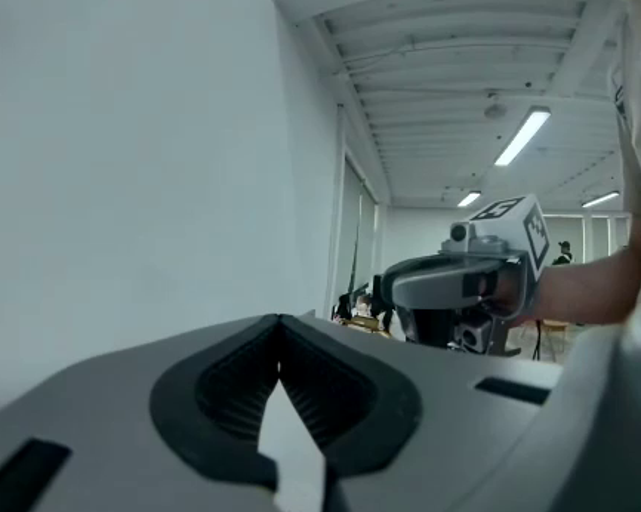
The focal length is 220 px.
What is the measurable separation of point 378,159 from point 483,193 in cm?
220.2

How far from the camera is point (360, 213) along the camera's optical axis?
3257mm

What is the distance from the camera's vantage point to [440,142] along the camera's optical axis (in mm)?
2376

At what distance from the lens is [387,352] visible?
78 mm

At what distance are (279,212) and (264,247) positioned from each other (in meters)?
0.182

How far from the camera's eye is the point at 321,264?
1.551m

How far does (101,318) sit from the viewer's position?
1.117 feet

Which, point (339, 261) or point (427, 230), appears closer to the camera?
point (339, 261)

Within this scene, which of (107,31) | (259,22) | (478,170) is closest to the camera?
(107,31)

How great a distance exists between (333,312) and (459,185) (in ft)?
10.267

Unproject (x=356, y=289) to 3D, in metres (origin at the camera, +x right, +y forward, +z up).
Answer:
(0.541, 3.494, -0.511)

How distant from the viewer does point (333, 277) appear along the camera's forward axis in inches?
66.10

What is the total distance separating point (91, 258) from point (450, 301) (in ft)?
1.853

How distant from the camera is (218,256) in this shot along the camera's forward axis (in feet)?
2.138

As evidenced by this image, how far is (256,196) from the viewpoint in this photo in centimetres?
78.8

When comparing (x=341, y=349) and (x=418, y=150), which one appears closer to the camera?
(x=341, y=349)

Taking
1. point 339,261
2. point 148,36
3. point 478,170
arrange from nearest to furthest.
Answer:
point 148,36
point 339,261
point 478,170

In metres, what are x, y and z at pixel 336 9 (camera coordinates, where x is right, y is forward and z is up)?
(0.182, 0.881, 1.491)

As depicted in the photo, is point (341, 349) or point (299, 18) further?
point (299, 18)

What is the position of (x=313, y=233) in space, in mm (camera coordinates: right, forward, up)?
(-43, 1347, 136)

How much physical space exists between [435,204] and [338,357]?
15.053ft

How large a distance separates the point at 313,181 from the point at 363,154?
5.223ft

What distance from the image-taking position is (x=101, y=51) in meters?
0.192
